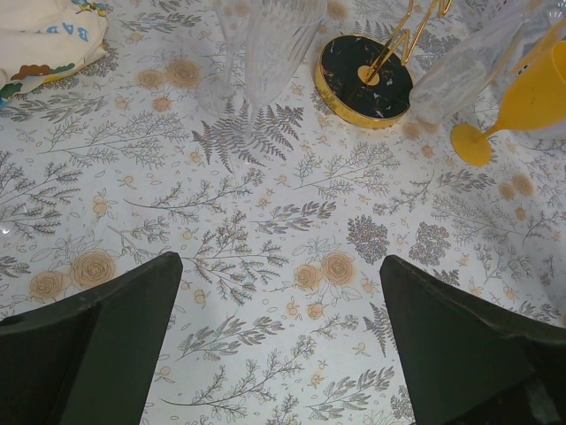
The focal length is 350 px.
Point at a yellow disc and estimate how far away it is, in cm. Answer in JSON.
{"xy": [472, 146], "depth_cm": 53.4}
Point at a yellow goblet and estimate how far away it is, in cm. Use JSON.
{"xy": [533, 105], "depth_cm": 41.1}
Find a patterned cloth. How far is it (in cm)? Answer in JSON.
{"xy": [117, 179], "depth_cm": 37.2}
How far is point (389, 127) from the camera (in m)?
0.503
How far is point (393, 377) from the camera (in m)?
0.381
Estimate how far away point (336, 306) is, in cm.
39.0
